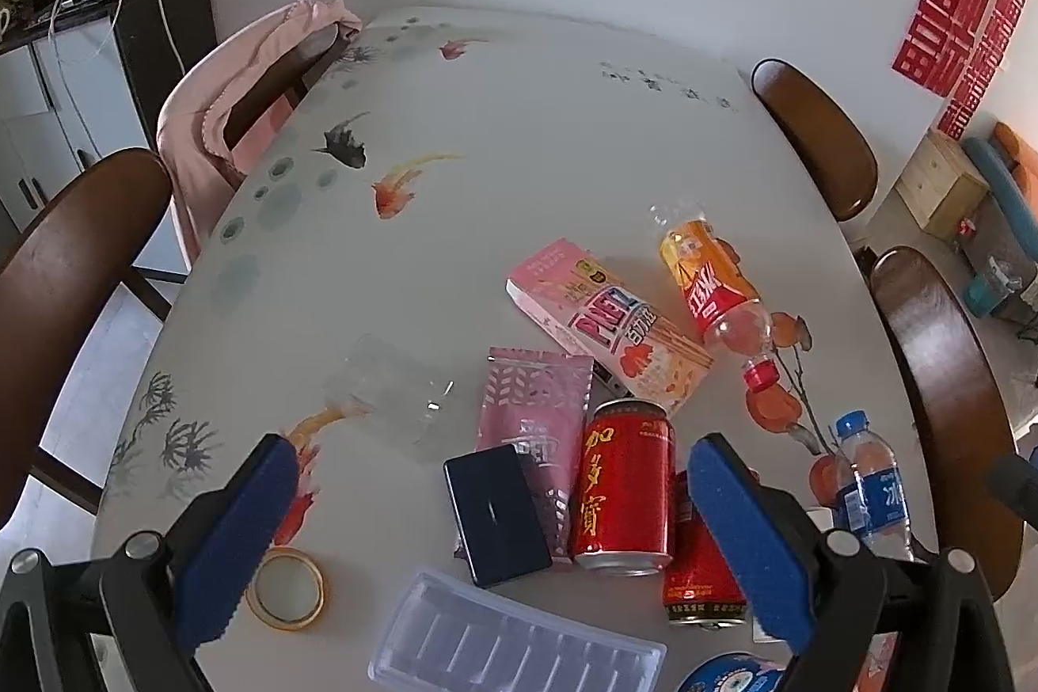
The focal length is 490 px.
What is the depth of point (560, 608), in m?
0.28
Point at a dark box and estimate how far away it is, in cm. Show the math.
Location: (496, 515)
Edge pixels: (457, 525), (538, 506)
Size in pixels = √((538 − 457)² + (525 − 506)²) = 83 px
Actual size ≈ 5.2 cm
Depth = focal length × actual size / size in pixels = 490 × 5.2 / 83 = 30.7 cm
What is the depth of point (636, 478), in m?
0.29
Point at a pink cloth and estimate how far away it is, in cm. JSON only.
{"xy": [231, 88], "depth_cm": 54.9}
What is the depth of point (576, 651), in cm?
26.0
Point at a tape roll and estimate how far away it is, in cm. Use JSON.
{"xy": [287, 588], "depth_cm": 27.0}
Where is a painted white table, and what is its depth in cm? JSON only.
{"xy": [492, 151], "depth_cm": 56.4}
